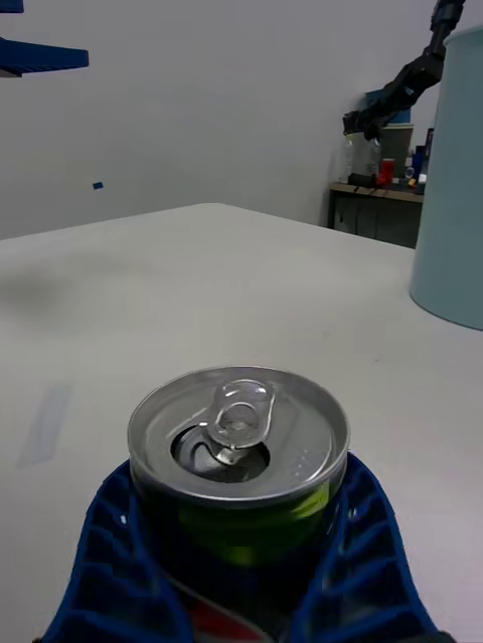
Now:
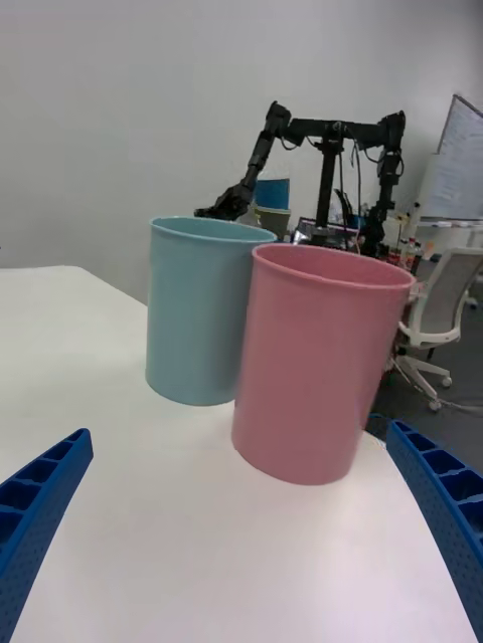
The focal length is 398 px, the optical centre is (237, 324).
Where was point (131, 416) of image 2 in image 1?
[457, 359]
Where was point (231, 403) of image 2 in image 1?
out of view
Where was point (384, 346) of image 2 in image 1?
out of view
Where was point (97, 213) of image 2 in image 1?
[204, 155]
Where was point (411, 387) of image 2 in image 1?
out of view
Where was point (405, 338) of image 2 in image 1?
out of view
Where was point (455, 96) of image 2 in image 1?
out of view
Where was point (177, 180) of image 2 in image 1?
[284, 105]
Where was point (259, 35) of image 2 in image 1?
out of view
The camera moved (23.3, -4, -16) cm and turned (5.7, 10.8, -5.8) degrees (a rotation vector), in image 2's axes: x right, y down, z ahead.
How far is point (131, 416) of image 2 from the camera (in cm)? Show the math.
Match in image 1: (457, 359)
Lens distortion: small
Corrected for the turn = (457, 359) rotated by (-5.7, -10.8, 5.8) degrees = (364, 412)
Parallax in x = 364 - 131 = 233 px
Pixels from centre = 364 - 237 = 127 px
Depth = (focal length * move right - pixels from centre * move ahead) / parallax = (398 * 23.3 - 127 * (-16)) / 233 = (9273.4 - (-2032)) / 233 = 11305.4 / 233 = 48.5 cm
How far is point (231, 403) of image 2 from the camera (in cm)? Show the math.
Match in image 1: out of view, so can't triangulate
Depth by eye ~ 53.9 cm
